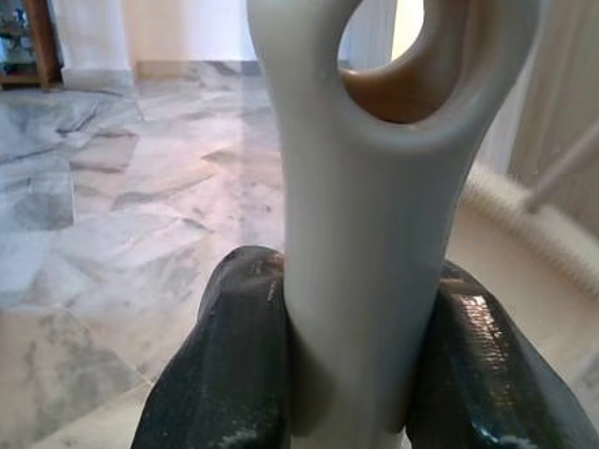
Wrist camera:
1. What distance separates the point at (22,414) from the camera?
954 millimetres
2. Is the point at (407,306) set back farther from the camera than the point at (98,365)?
no
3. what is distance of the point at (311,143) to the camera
61 millimetres
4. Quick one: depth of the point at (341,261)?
65 millimetres
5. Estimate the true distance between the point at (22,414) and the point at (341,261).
1065 millimetres
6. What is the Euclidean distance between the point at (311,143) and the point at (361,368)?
31 millimetres
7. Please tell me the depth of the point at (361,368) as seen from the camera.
73 millimetres
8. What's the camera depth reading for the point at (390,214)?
62 millimetres
